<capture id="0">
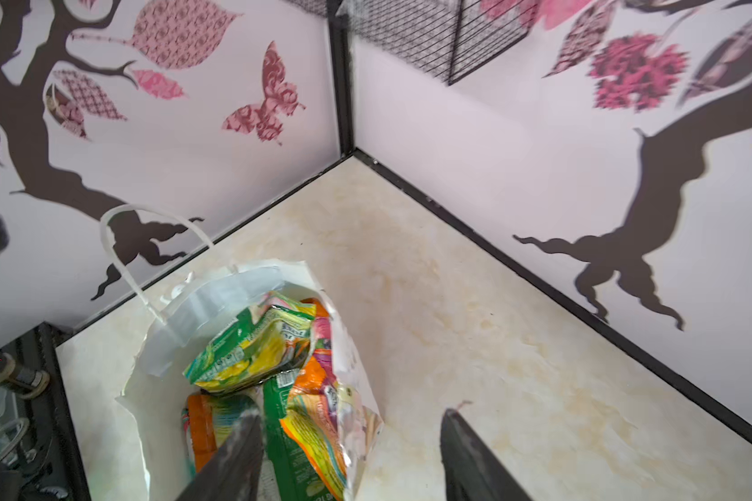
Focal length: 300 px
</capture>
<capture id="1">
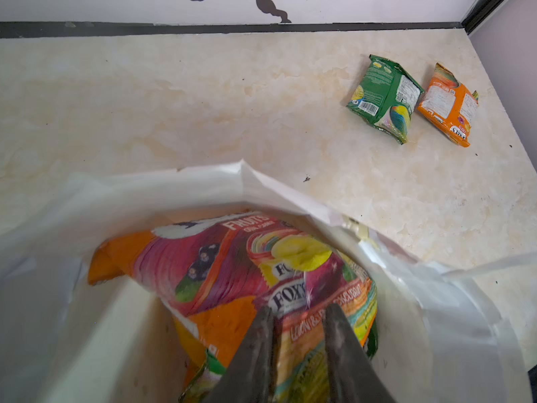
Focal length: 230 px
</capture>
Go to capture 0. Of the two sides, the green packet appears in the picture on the left.
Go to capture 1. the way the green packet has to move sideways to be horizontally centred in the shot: left.
